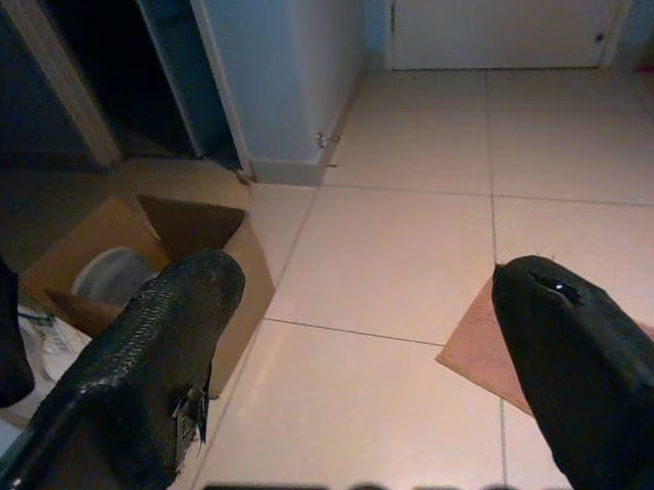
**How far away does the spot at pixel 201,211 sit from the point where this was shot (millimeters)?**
Approx. 923 millimeters.

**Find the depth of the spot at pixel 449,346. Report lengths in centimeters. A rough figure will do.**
Approx. 90 centimeters.

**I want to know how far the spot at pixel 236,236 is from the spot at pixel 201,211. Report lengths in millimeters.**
Approx. 126 millimeters.

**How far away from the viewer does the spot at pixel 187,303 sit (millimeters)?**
Approx. 73 millimeters.

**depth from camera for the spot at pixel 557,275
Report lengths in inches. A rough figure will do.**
Approx. 3 inches.

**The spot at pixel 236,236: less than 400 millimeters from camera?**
No.

